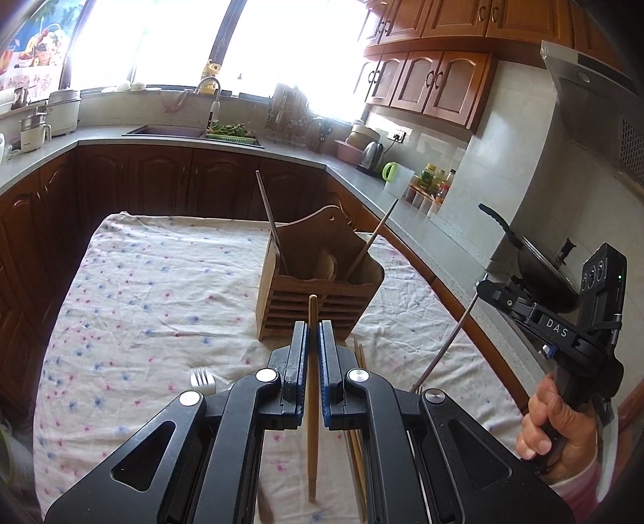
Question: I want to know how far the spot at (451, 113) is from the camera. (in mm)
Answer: ~810 mm

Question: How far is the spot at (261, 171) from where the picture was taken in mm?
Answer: ~1220 mm

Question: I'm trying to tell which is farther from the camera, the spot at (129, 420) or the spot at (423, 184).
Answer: the spot at (423, 184)

